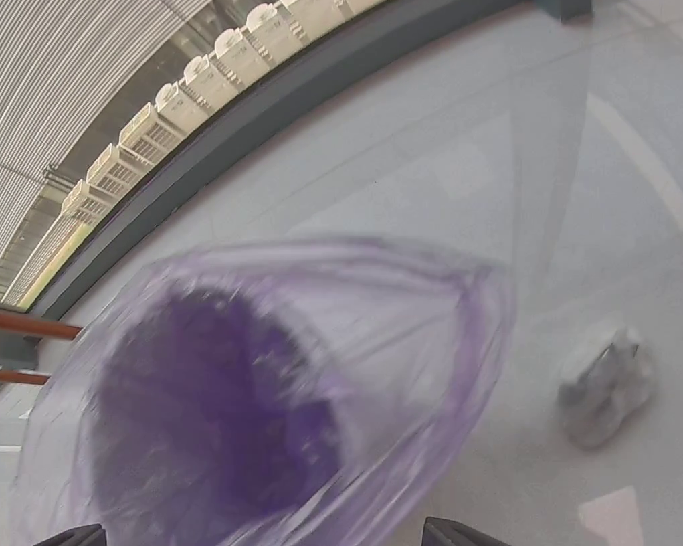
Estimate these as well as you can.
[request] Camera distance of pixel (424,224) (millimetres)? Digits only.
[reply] 410
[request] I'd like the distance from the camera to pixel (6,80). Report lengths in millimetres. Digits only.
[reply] 374
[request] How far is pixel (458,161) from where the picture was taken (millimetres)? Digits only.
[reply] 420
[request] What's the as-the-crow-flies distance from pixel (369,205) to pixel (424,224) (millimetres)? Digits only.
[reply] 76
